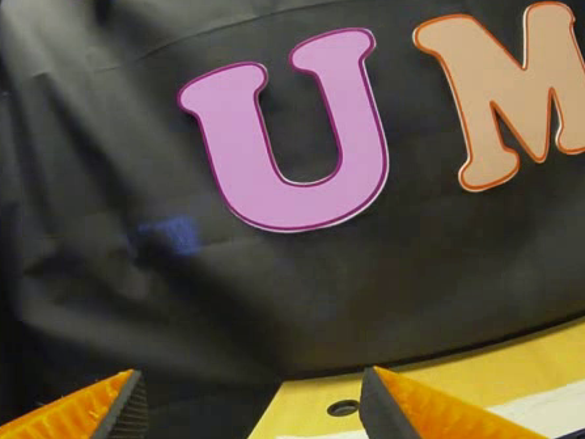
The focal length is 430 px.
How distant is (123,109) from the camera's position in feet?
2.209

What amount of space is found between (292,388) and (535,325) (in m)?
0.463

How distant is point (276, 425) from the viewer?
0.594 meters

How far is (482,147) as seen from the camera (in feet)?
1.979

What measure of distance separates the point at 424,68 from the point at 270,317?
525 millimetres

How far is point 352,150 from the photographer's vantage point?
62.8 cm

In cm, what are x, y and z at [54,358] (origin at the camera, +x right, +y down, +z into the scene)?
(-47.2, 33.1, 70.9)

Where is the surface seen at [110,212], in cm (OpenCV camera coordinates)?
(-31.7, -1.0, 68.4)

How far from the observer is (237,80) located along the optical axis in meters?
0.639

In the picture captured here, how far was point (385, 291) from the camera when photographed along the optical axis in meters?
0.667

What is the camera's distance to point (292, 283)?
678 mm

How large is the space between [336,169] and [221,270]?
0.262 meters

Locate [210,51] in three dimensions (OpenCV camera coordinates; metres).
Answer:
(-0.136, -0.322, 0.649)

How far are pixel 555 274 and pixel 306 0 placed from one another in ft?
2.244

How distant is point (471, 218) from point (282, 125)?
0.345 m

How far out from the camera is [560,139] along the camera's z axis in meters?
0.584

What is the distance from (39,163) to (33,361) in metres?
0.469

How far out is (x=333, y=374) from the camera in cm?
72.9
